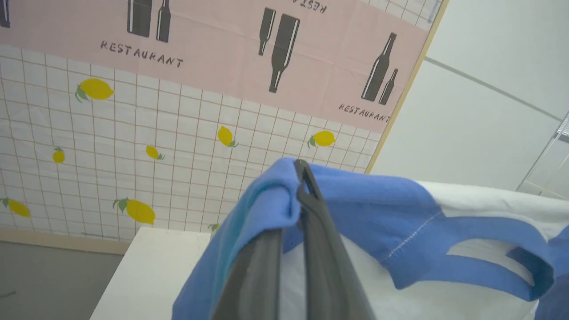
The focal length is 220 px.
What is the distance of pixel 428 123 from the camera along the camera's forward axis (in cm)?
92.4

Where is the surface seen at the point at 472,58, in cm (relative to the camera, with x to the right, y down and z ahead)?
(76.4, -38.3, 84.6)

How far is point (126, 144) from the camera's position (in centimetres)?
56.5

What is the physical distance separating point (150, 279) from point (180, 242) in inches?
5.34

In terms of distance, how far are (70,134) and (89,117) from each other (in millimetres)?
72

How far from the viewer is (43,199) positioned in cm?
59.1

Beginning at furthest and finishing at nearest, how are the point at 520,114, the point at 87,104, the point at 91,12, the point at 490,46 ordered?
1. the point at 520,114
2. the point at 490,46
3. the point at 87,104
4. the point at 91,12

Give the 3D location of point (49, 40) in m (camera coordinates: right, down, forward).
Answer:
(-0.506, -0.243, 0.438)

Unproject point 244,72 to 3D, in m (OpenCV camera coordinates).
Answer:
(-0.098, -0.199, 0.540)

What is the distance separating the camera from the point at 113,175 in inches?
23.45

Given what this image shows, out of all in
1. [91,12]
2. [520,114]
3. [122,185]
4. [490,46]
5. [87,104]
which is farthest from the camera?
[520,114]

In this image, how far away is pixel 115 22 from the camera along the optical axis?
44.8 centimetres

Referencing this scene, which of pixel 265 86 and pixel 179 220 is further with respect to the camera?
pixel 179 220

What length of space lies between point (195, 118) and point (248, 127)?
5.47 inches

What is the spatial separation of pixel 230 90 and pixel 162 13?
0.21 m

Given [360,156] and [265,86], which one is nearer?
[265,86]

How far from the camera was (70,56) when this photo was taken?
0.46 metres

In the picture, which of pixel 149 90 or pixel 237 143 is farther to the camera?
pixel 237 143

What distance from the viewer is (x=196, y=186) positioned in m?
0.65

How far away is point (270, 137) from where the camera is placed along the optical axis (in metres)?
0.63

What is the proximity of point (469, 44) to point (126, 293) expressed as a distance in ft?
4.54

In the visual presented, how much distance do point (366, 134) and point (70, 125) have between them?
80.6 centimetres

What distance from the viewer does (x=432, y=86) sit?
858 millimetres
